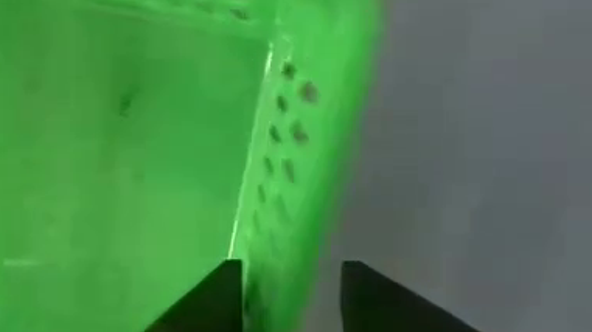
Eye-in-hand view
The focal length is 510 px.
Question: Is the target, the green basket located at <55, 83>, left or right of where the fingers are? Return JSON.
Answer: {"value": "left"}

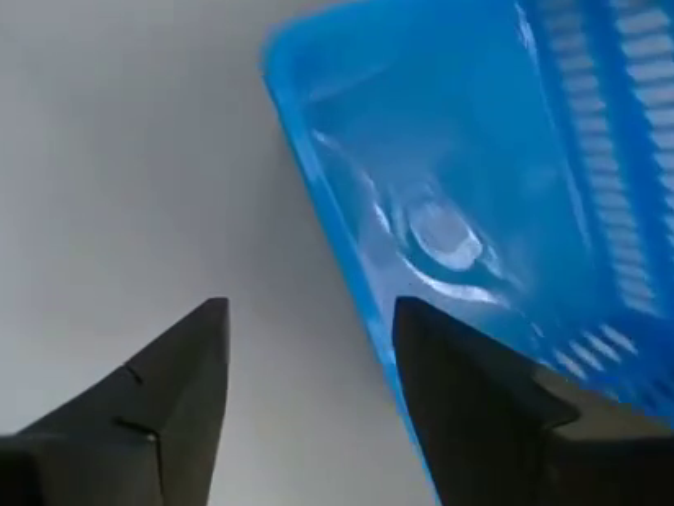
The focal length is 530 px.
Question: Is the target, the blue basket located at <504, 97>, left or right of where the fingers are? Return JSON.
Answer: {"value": "right"}

